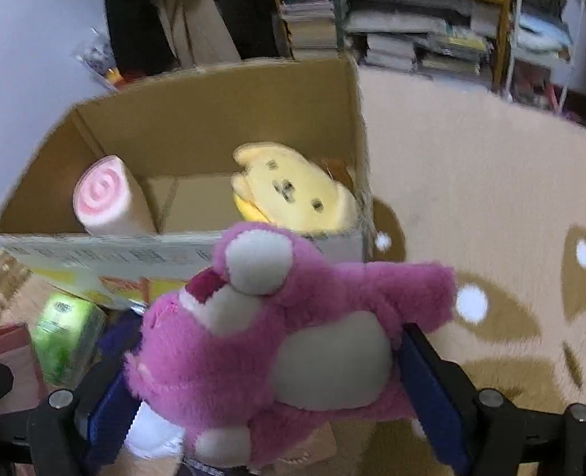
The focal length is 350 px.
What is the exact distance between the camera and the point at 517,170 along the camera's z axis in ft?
0.928

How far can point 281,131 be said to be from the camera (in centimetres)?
26.8

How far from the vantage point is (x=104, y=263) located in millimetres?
175

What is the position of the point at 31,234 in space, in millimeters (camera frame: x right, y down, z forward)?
(-199, -2, 213)

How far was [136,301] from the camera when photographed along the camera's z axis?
0.226 m

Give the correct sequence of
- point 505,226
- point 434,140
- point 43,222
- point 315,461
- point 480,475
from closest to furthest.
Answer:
point 480,475, point 315,461, point 43,222, point 505,226, point 434,140

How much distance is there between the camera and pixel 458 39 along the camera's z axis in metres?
0.811

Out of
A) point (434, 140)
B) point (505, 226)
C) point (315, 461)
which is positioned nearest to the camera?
point (315, 461)

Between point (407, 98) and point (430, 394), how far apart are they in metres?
0.373

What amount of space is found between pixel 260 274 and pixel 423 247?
19.1cm

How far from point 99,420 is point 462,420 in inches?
3.29

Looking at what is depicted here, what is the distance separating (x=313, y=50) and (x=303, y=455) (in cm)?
107.6

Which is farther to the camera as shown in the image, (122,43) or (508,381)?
(122,43)

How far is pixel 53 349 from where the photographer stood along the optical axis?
21.0cm

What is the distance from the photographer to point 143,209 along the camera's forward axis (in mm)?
275

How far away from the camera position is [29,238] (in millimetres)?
164

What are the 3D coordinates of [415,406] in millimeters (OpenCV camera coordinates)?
(36, 48, 88)

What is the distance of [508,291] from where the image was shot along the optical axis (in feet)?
0.715

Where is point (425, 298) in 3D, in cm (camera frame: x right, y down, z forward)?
(4.6, 2.1, 11.3)

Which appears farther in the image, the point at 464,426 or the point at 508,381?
the point at 508,381

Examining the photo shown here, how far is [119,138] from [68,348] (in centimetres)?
18.8

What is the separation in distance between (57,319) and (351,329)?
243 mm

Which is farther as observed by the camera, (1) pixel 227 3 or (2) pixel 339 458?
(1) pixel 227 3
